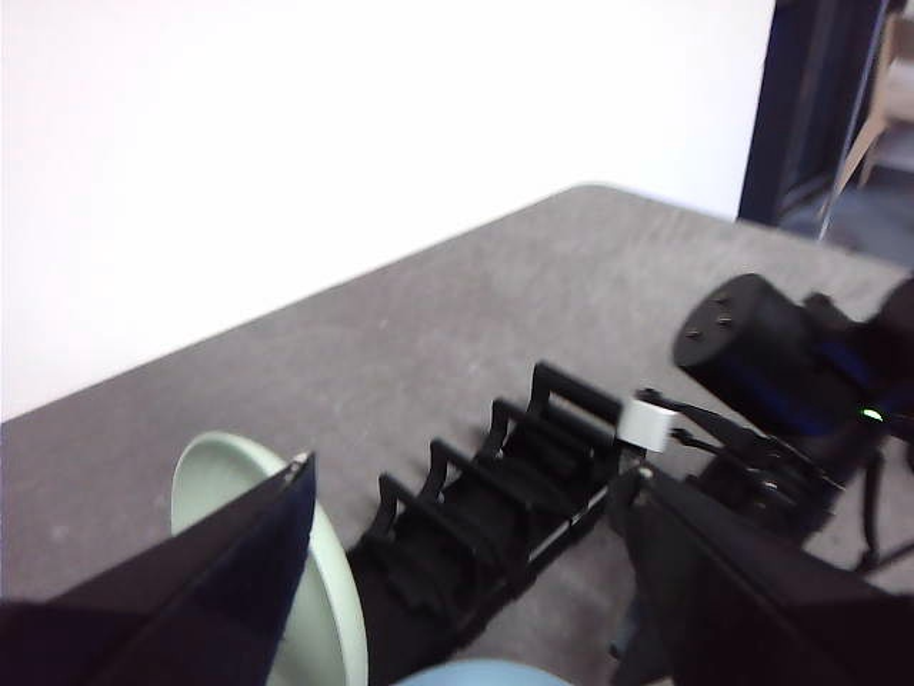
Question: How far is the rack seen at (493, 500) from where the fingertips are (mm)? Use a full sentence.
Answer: The gap from the gripper tips to the rack seen at (493, 500) is around 380 mm.

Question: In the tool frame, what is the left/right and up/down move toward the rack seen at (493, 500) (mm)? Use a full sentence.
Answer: Move the gripper 19 mm to the right and 217 mm down.

